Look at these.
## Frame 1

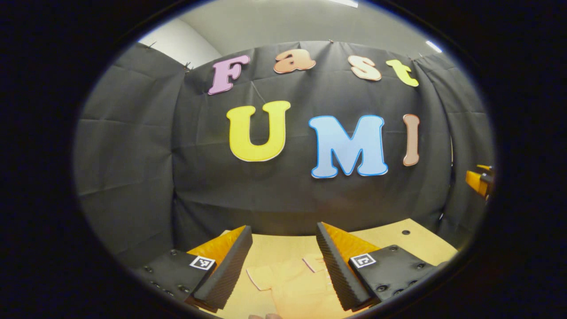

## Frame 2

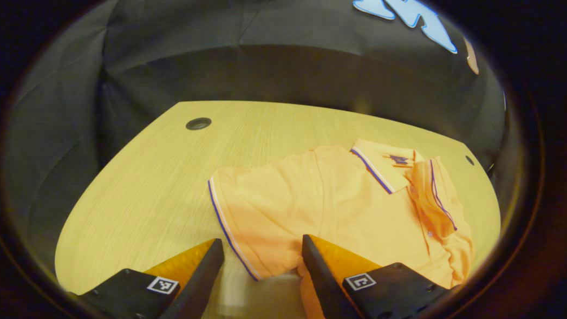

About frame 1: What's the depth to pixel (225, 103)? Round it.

around 33 inches

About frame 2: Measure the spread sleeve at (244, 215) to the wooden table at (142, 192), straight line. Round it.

around 6 inches

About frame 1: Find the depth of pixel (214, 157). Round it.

around 32 inches

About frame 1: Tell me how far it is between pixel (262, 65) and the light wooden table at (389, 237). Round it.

around 61 inches

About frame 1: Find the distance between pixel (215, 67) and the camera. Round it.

around 36 inches

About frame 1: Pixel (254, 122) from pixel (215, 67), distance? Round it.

around 34 inches

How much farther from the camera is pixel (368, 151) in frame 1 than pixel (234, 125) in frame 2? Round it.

12 inches

